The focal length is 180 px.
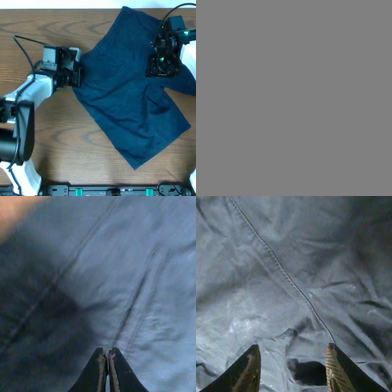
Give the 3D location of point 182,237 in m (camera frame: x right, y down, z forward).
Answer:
(0.087, -0.059, 0.176)

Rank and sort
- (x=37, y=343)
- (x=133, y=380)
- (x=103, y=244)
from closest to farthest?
(x=133, y=380)
(x=37, y=343)
(x=103, y=244)

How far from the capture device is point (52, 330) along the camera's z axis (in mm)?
122

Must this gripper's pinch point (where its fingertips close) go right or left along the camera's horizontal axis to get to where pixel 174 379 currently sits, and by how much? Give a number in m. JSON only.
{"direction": "right", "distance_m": 0.064}

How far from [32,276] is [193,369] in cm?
16.3

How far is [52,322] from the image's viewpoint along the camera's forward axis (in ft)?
0.40

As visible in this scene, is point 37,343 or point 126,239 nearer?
point 37,343

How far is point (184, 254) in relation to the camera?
0.18 meters

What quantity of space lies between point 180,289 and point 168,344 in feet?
0.18

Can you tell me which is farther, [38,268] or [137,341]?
[137,341]

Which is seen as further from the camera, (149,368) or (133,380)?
(149,368)

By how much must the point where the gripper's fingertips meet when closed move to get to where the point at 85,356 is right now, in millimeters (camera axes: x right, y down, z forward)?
(-14, 11, 33)

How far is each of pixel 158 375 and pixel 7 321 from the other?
0.12 meters

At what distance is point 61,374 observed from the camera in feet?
0.39

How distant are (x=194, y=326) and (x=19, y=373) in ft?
0.51

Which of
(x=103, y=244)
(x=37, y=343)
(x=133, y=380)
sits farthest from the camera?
(x=103, y=244)

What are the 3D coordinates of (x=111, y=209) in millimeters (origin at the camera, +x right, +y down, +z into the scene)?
(12, -72, 150)

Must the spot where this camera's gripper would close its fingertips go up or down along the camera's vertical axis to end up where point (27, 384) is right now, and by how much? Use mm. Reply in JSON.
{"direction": "down", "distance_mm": 22}

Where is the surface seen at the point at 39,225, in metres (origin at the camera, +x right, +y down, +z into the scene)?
(-0.041, -0.048, 0.127)

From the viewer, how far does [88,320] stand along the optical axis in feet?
0.43

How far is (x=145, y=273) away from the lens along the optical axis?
15.5 centimetres

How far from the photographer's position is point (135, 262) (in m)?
0.15

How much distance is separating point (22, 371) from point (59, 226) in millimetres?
102

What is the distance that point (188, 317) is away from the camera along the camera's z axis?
0.548ft

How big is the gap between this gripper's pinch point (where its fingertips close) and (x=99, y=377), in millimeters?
32

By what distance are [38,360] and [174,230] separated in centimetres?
16.8

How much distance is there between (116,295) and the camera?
14.2 cm
